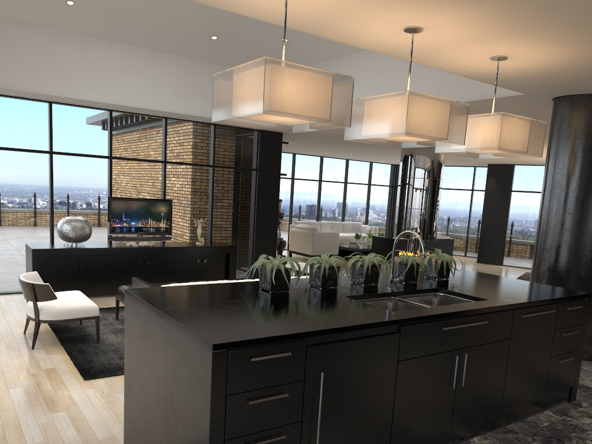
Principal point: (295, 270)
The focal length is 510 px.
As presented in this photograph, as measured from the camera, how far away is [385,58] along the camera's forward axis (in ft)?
20.9

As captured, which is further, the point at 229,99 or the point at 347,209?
the point at 347,209

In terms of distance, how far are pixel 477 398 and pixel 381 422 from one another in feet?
2.72

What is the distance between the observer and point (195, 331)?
7.24ft

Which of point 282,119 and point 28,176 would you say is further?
point 28,176

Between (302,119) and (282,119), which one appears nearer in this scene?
(302,119)

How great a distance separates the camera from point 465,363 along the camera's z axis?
119 inches

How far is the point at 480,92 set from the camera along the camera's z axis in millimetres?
5284

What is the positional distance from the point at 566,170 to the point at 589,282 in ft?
3.60

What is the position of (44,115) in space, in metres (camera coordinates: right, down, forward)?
(-3.56, -2.19, 7.21)

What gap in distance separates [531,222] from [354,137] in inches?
466

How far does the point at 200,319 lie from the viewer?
2.41 metres

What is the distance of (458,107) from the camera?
10.3 ft

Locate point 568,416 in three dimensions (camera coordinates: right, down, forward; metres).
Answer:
(1.95, 1.04, 3.64)

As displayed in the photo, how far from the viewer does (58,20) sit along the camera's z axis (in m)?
6.37

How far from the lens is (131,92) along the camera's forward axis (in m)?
7.22

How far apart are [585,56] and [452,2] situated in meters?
1.46

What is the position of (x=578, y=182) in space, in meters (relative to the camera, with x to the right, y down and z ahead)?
(2.67, -0.84, 4.83)

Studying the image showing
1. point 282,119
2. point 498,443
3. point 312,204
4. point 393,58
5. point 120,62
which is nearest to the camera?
point 282,119

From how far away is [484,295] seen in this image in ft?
11.4

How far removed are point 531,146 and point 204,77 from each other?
18.2ft

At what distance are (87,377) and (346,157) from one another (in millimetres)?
11716

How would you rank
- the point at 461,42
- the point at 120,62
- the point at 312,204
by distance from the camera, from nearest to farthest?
the point at 461,42 → the point at 120,62 → the point at 312,204
